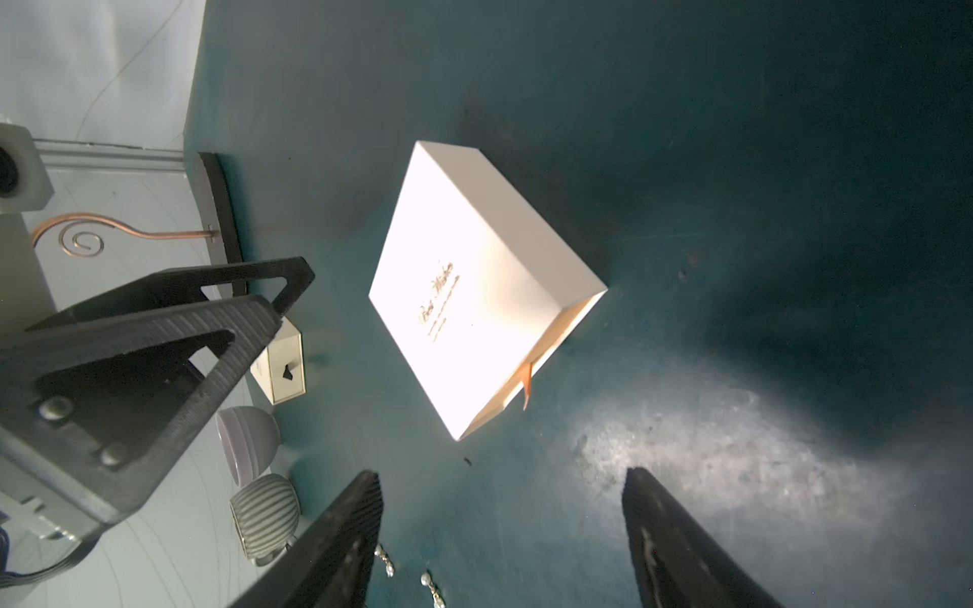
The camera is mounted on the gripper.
Q1. If the gripper moves 8 centimeters in the direction it points, is it still short of the box near column 484, row 290, or not? True or false?
A1. False.

Q2. Could you tell me the side and height adjustment to line the gripper up with the box near column 484, row 290? (in cm)
A2. Left 0.3 centimeters, then up 3.3 centimeters.

